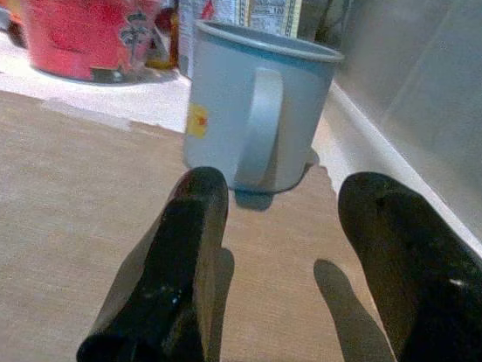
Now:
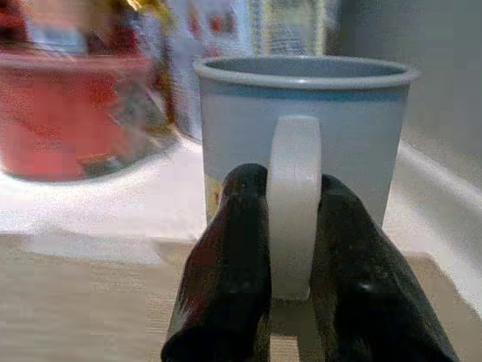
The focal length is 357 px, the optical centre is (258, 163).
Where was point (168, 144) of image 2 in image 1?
[166, 76]
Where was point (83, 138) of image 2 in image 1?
[95, 49]
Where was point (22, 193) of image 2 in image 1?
[44, 81]
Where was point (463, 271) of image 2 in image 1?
[343, 174]
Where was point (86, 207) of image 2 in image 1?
[88, 97]
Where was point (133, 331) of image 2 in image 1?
[98, 152]
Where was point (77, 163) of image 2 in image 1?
[89, 68]
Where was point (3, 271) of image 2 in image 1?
[23, 112]
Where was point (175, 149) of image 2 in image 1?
[171, 80]
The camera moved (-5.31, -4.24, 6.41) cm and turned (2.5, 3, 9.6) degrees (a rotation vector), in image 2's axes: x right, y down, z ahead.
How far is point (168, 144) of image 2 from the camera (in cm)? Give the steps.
In image 1: (166, 76)
Lens distortion: small
Corrected for the turn = (166, 76) rotated by (-2.5, -3, -9.6) degrees = (135, 109)
Parallax in y = 109 - 144 = -35 px
Pixels from centre = 109 - 163 = -54 px
Depth = (focal length * move down - pixels from centre * move ahead) / parallax = (357 * (-4.24) - (-54) * 6.41) / (-35) = (-1513.68 - (-346.14)) / (-35) = -1167.54 / (-35) = 33.4 cm
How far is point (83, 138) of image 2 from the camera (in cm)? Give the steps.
In image 1: (95, 49)
Lens distortion: small
Corrected for the turn = (95, 49) rotated by (-2.5, -3, -9.6) degrees = (58, 94)
Parallax in y = 94 - 138 = -44 px
Pixels from centre = 94 - 163 = -69 px
Depth = (focal length * move down - pixels from centre * move ahead) / parallax = (357 * (-4.24) - (-69) * 6.41) / (-44) = (-1513.68 - (-442.29)) / (-44) = -1071.39 / (-44) = 24.3 cm
